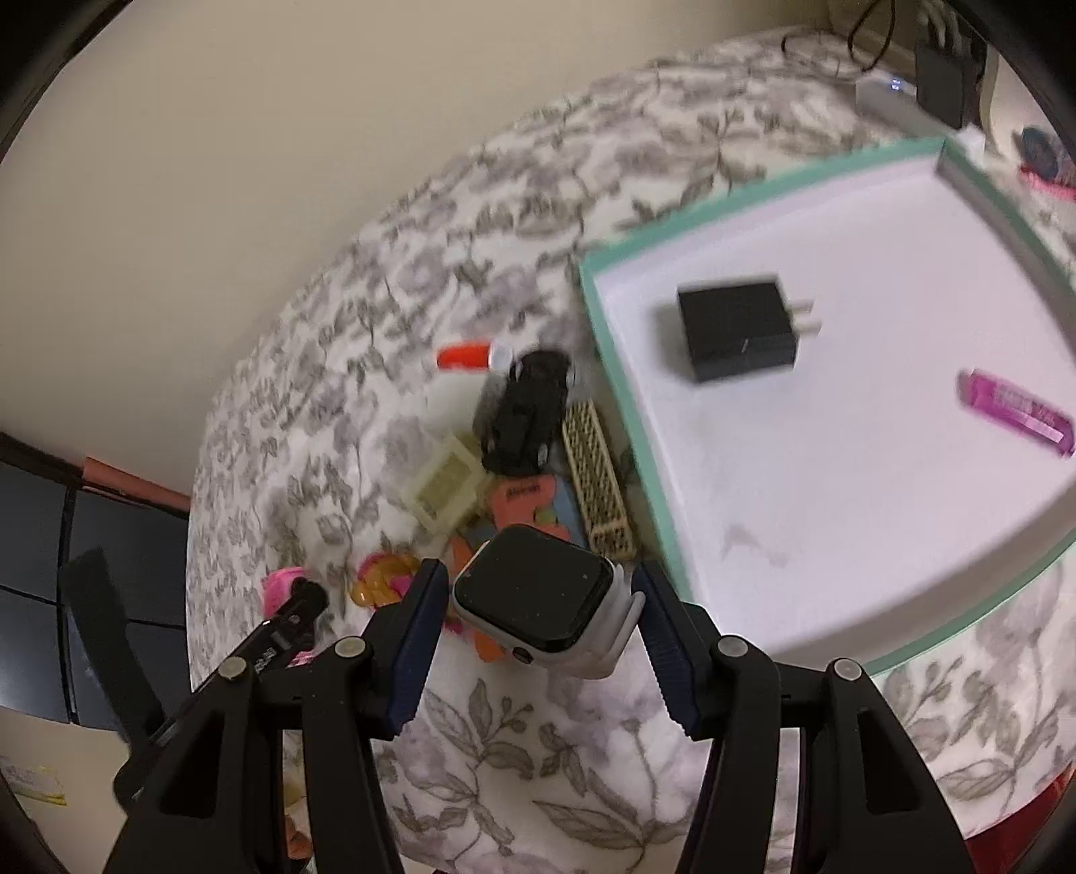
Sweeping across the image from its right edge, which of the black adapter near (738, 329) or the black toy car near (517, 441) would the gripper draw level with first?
The black adapter.
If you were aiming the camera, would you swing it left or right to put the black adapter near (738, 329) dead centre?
Right.
